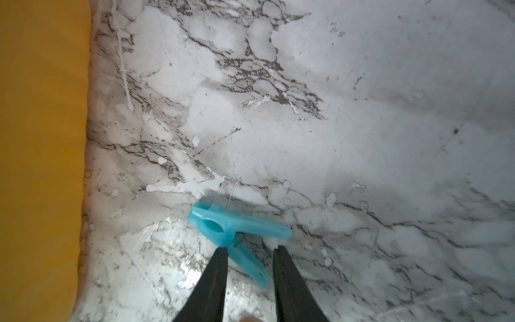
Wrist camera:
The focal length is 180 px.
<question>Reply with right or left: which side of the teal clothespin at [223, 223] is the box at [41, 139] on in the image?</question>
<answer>left</answer>
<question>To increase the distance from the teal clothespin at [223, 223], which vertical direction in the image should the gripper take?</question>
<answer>down</answer>
